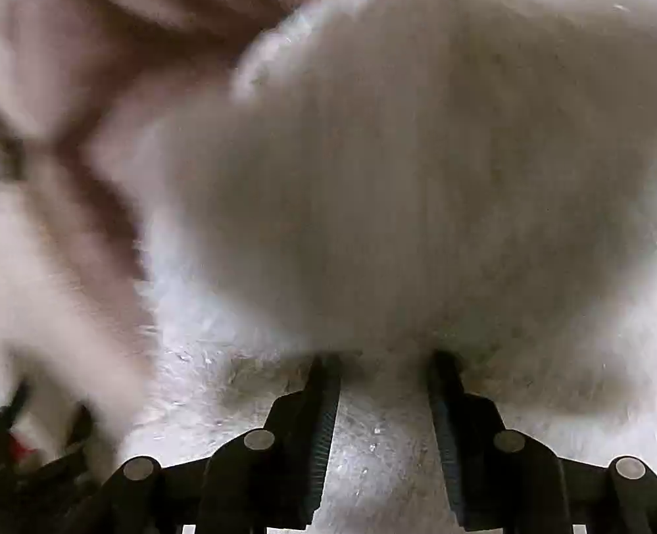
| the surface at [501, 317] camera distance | 9.8 centimetres |
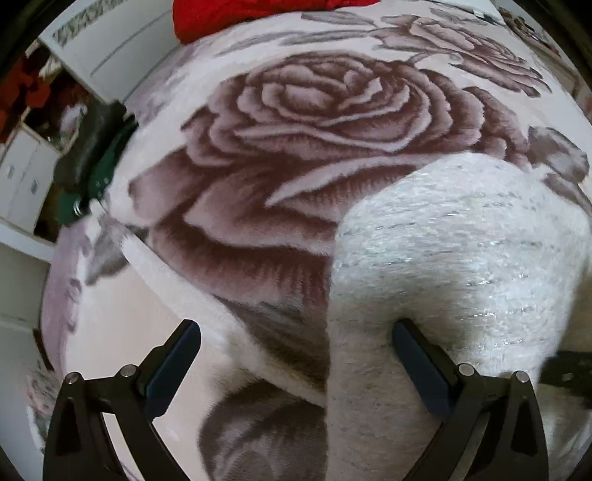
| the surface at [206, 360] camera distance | 15.7 centimetres |
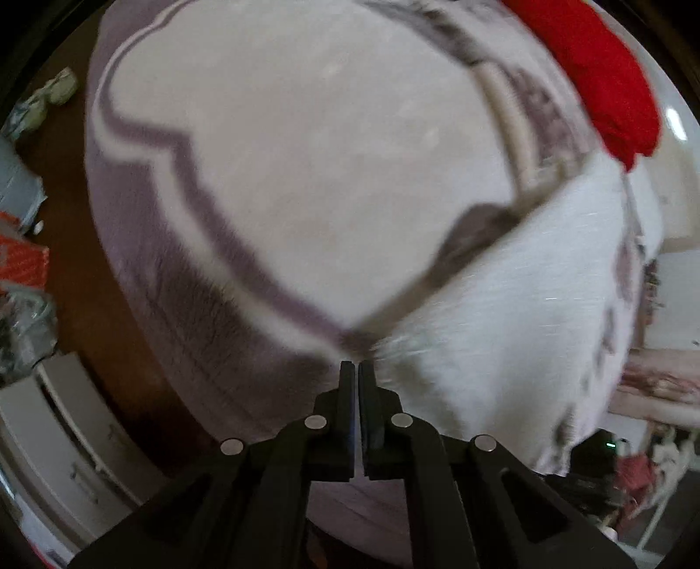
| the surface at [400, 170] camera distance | 15.2 centimetres |
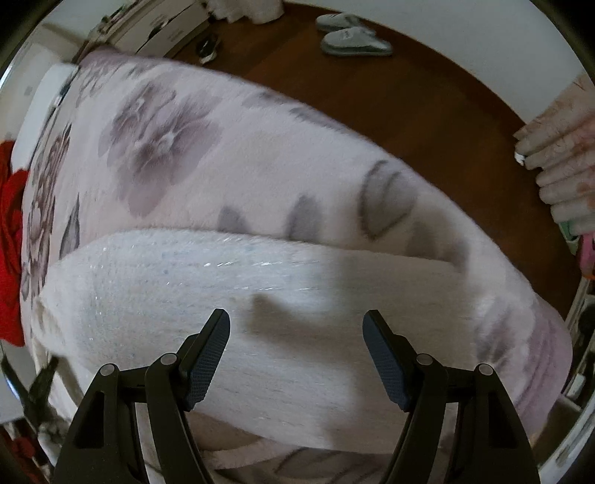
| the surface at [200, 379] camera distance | 7.9 centimetres |
